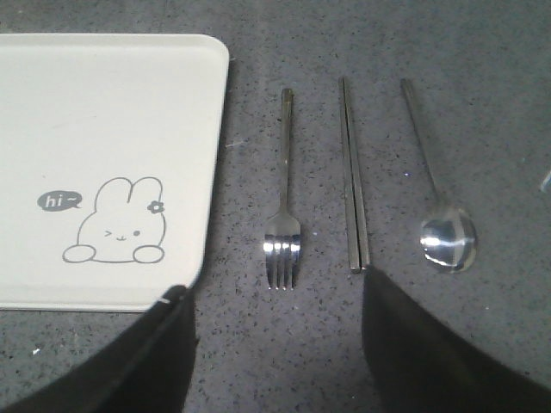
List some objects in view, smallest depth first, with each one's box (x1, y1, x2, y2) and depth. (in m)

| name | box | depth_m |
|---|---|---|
| silver metal chopstick | [339, 77, 370, 273] | 0.279 |
| silver fork | [263, 89, 300, 289] | 0.286 |
| silver spoon | [401, 79, 477, 272] | 0.289 |
| white tray | [0, 34, 229, 311] | 0.342 |

